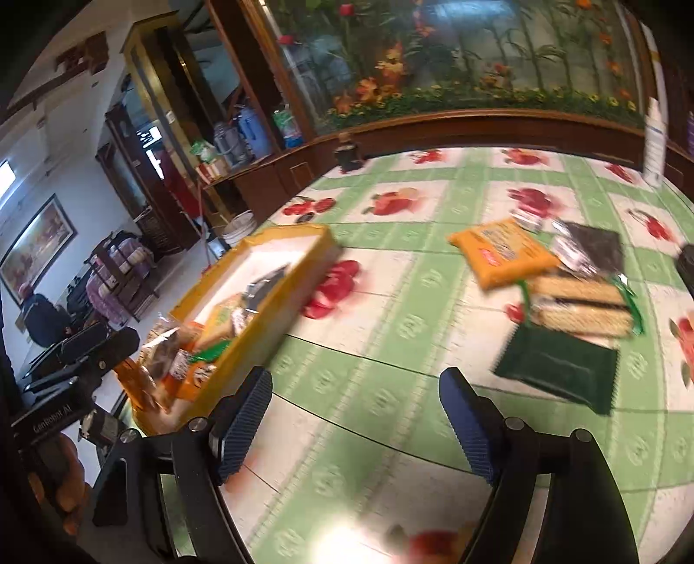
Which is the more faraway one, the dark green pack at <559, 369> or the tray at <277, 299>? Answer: tray
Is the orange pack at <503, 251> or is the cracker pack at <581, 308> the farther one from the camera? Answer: orange pack
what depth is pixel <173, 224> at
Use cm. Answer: 299.0
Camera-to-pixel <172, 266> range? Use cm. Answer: 302.6
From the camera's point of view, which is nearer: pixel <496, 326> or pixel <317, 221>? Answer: pixel <496, 326>
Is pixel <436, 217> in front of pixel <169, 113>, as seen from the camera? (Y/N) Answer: Y.
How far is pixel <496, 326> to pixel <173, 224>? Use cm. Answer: 398.1
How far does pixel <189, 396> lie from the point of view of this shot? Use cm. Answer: 22.2
